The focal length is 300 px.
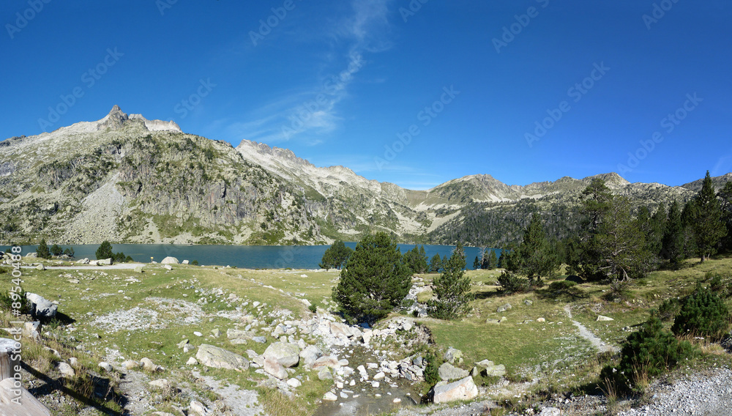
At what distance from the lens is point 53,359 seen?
11570 millimetres

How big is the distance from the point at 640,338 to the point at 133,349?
27318mm

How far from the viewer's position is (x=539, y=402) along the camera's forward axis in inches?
571

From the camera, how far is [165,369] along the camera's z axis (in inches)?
647

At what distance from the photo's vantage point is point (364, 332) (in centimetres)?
3052

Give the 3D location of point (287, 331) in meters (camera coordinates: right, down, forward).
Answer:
(-7.28, 11.41, 27.38)

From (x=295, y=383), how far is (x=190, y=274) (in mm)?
34356

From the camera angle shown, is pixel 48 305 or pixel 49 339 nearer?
pixel 49 339

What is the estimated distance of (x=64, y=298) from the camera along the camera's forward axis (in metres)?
26.0

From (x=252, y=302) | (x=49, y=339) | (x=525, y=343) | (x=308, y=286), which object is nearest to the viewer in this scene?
(x=49, y=339)

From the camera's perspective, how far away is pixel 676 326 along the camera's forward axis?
1627 centimetres

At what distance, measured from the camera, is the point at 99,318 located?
22.7 metres

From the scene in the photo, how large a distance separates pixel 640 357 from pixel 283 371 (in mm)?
19577

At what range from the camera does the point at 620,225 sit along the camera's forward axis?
35.2 metres

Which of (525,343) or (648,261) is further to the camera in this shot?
(648,261)

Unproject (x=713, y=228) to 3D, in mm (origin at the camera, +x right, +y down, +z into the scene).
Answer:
(51877, 3007, 44188)

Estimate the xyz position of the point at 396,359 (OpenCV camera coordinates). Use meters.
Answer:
(2.67, 13.29, 26.02)

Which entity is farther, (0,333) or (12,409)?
(0,333)

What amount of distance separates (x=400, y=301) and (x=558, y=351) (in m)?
16.4

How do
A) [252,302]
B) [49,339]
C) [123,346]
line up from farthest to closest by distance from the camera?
[252,302] → [123,346] → [49,339]

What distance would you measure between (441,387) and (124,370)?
57.2 ft

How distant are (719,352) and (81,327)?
35359 mm

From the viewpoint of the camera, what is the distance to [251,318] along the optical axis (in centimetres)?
2934
